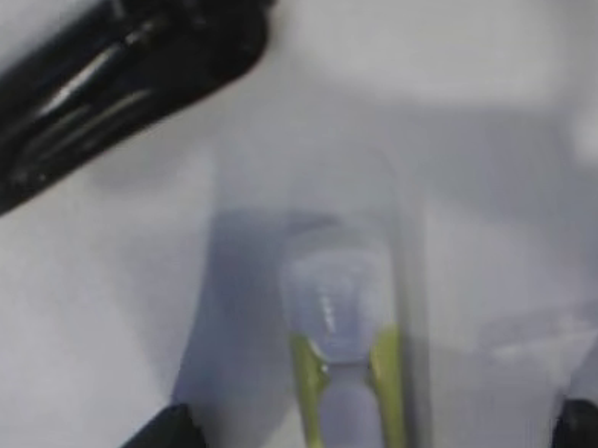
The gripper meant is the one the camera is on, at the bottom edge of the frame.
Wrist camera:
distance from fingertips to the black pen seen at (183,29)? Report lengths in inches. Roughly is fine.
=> 3
